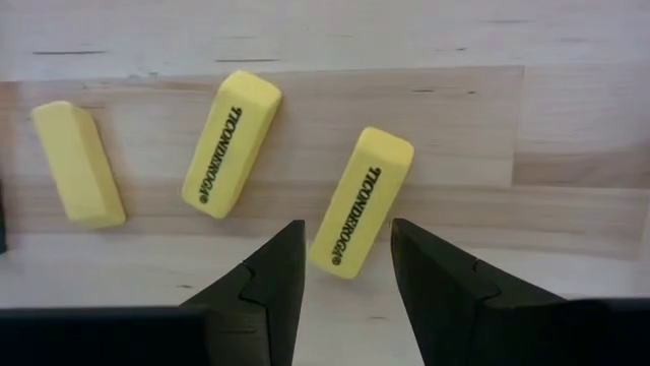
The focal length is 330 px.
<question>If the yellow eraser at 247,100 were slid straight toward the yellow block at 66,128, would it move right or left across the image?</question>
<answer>Left.</answer>
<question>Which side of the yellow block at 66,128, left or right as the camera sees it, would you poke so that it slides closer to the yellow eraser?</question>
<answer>Left.</answer>
